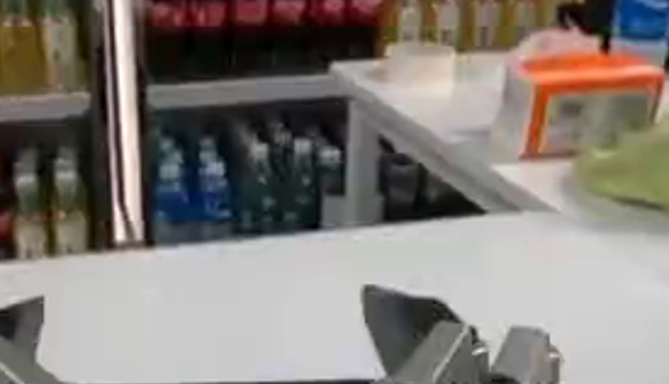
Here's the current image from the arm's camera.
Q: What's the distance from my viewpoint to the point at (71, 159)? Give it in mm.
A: Looks like 1422 millimetres.
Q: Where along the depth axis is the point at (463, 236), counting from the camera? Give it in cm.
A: The depth is 70.4 centimetres.
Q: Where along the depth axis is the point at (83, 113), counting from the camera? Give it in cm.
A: Around 131.0 centimetres.
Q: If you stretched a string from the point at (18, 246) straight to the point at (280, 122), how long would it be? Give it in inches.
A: It's about 22.2 inches.
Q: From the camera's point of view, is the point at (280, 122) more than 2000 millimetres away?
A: No.
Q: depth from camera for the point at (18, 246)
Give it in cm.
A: 134.5 centimetres or so.
